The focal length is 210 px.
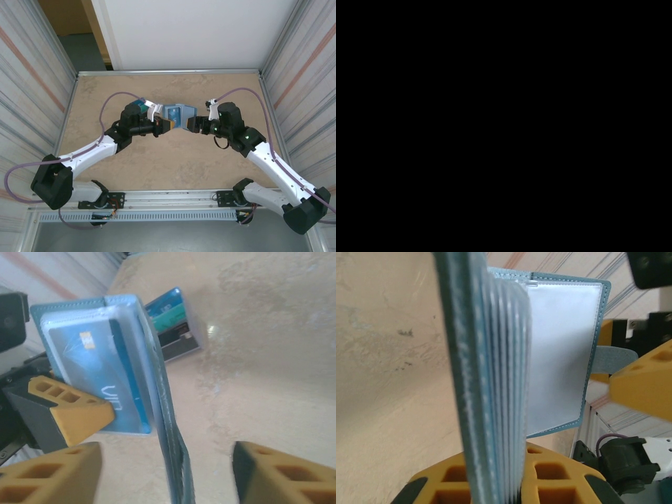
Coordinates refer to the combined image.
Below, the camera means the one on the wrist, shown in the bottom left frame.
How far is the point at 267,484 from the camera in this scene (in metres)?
0.064

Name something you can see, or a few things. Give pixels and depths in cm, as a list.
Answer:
- blue credit card (92, 375): 14.2 cm

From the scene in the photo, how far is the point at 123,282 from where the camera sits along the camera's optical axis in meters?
0.711

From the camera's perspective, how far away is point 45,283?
0.656 m

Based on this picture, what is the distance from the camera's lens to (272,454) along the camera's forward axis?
0.077 m

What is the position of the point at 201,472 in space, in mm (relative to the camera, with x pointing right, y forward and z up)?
(54, 319, -149)

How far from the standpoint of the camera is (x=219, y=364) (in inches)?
14.75

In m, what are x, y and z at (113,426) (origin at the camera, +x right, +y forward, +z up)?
(-0.041, 0.160, -0.039)

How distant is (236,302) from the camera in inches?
15.95

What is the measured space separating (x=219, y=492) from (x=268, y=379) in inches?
7.18

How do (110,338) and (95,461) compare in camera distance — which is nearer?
(95,461)

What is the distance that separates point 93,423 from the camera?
14.6 centimetres

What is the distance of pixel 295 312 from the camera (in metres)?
0.331

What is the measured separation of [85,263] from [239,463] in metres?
0.847

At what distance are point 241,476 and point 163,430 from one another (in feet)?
0.149

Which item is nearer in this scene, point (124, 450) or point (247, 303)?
point (247, 303)

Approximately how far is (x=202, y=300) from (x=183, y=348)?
13.1cm

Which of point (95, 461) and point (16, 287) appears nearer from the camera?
point (95, 461)
